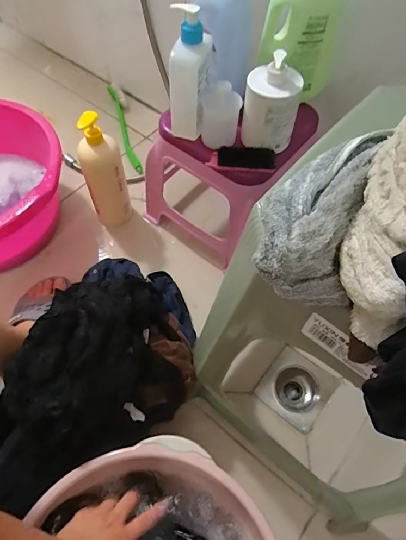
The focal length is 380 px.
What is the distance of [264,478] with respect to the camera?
64.0 cm

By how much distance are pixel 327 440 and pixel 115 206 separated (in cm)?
63.2

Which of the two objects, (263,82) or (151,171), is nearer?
(263,82)

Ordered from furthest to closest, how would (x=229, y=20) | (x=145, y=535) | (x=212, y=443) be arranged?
1. (x=212, y=443)
2. (x=229, y=20)
3. (x=145, y=535)

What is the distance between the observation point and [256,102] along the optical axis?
57.9 centimetres

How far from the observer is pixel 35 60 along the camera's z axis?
1.211 meters

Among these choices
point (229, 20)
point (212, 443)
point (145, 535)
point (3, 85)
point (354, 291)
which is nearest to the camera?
point (354, 291)

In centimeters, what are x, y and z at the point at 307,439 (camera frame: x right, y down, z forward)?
(18.7, 30.6, 68.3)

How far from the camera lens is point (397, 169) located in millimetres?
224

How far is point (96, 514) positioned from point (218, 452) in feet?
0.736

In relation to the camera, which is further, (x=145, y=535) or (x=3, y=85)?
(x=3, y=85)

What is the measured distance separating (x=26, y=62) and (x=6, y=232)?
0.846 m

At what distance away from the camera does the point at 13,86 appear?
1.217m

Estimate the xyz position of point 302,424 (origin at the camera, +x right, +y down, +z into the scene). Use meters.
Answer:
(0.183, 0.283, 0.695)

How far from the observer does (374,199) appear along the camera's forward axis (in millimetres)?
232

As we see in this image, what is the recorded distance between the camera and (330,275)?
247mm

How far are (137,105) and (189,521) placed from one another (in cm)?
101.7

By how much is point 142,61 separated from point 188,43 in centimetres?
61.9

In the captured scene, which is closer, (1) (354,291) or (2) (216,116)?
(1) (354,291)

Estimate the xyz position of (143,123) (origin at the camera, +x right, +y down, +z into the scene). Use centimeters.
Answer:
(-16.5, -41.0, 106.4)

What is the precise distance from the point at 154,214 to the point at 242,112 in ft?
1.048

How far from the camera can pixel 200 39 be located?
21.16 inches

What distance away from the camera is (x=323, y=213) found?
24.1 centimetres
